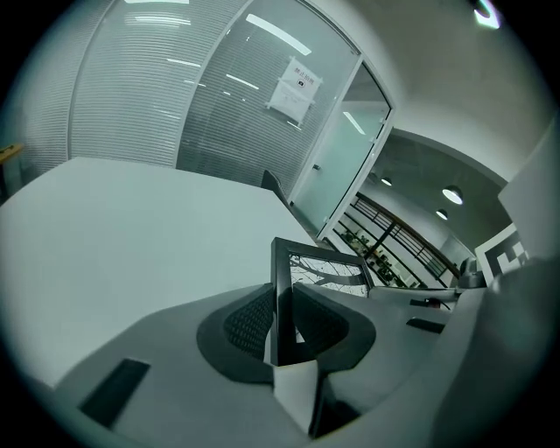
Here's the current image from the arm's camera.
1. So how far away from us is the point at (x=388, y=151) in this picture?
Estimated at 3945 mm.
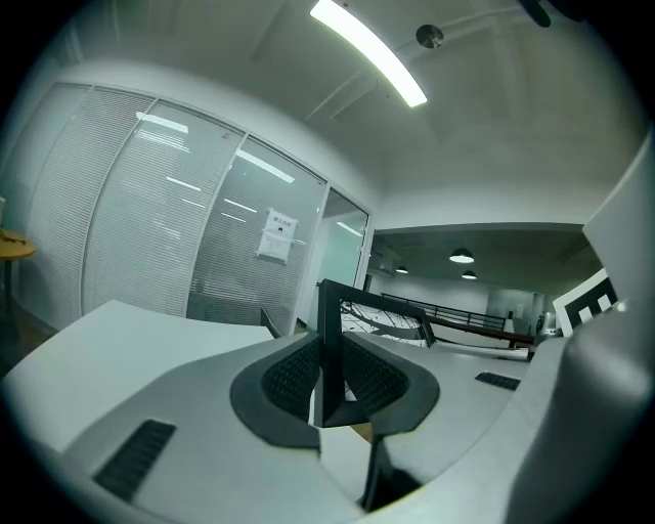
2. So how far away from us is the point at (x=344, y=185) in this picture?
Estimated at 2185 mm.
